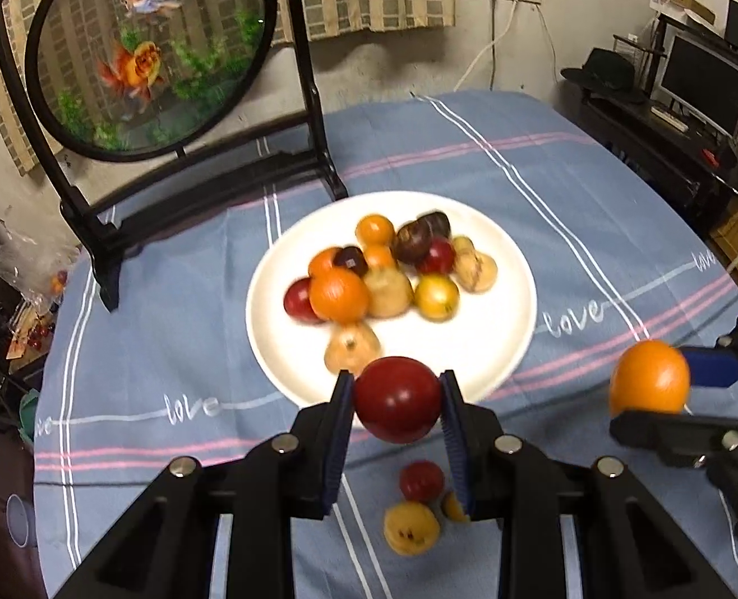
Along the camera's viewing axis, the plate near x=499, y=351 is 259mm out.
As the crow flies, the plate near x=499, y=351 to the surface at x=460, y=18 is 1066mm.
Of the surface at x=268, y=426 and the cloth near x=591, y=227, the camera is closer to the surface at x=268, y=426.
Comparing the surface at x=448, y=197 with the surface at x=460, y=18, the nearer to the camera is the surface at x=448, y=197.
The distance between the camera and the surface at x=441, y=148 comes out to 441mm.
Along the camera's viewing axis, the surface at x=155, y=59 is 242mm out.
